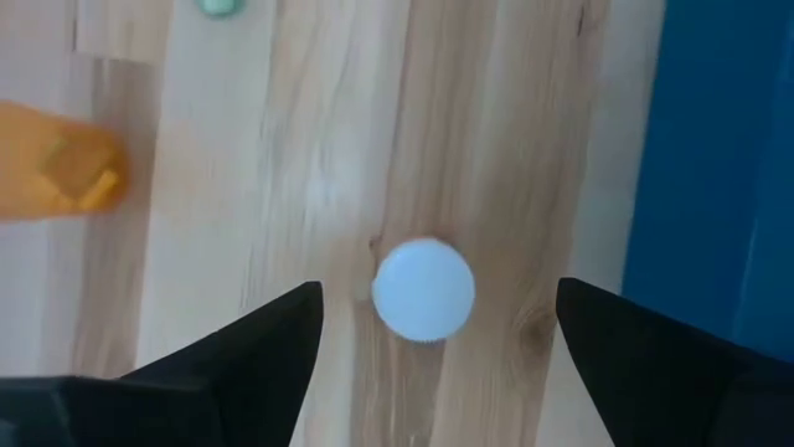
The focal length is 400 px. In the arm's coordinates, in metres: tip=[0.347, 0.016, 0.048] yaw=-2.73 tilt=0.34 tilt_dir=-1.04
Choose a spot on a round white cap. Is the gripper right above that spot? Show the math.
Round white cap: pixel (422, 288)
Spot straight below the gripper: (438, 297)
Offset right in the picture ≈ -0.004 m
Offset up in the picture ≈ 0.005 m
Picture right, in the arm's axes = (cos(yaw), sin(yaw)) = (cos(-2.73), sin(-2.73)) = (-0.916, -0.400)
Picture up, in the arm's axes = (-sin(yaw), cos(yaw)) = (0.400, -0.916)
Move = offset right × picture right + offset up × picture up = -0.004 × (-0.916, -0.400) + 0.005 × (0.400, -0.916) = (0.006, -0.003) m
New position = tip + move = (0.347, 0.016) + (0.006, -0.003) = (0.353, 0.013) m
Length of the move = √(0.006² + (-0.003)²) = 0.007 m
Lined up (within 0.02 m)? 0.007 < 0.02, so yes
